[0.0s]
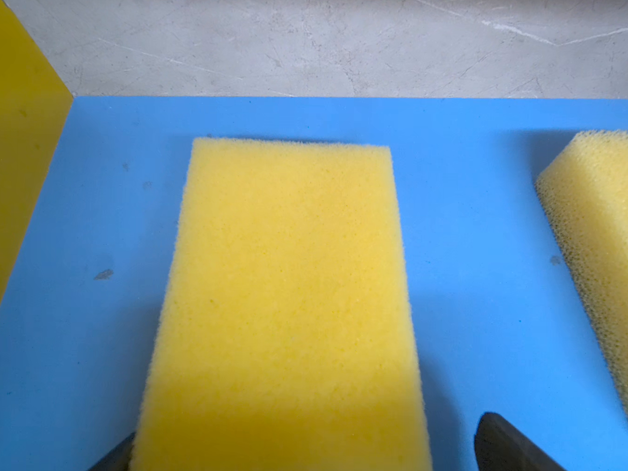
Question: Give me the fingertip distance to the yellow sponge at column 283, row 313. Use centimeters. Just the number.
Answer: 4.0

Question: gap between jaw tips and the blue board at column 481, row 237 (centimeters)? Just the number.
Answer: 9.9

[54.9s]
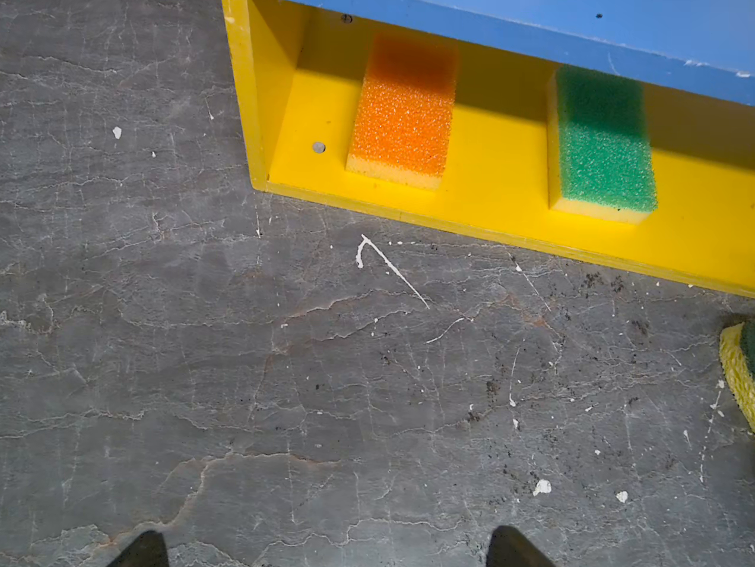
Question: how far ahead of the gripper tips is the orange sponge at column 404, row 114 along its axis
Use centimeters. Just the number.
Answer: 26.1

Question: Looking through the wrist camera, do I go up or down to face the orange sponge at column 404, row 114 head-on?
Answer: up

